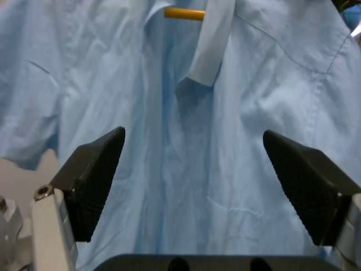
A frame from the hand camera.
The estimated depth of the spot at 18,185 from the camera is 53.8 centimeters.
